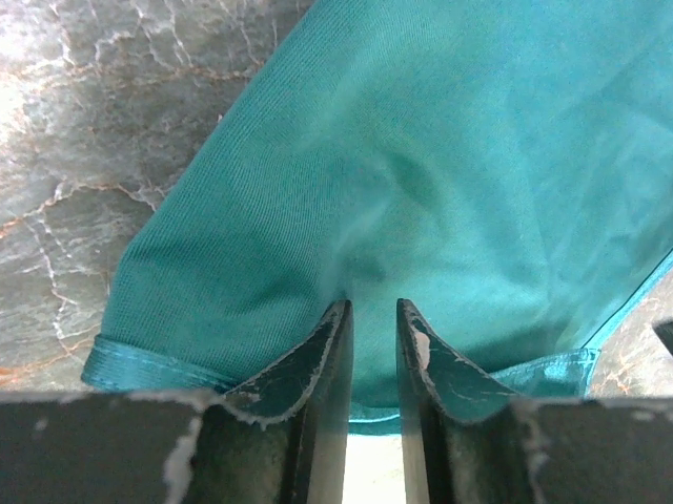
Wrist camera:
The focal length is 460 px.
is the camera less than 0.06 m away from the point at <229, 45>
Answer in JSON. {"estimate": false}
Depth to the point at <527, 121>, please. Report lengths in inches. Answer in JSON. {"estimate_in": 5.9}
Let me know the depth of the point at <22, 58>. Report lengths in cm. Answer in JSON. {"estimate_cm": 9.0}
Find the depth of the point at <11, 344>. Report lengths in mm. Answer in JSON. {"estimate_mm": 113}
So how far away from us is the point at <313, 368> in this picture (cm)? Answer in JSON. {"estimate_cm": 9.1}
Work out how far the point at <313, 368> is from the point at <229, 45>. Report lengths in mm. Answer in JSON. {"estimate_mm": 73}
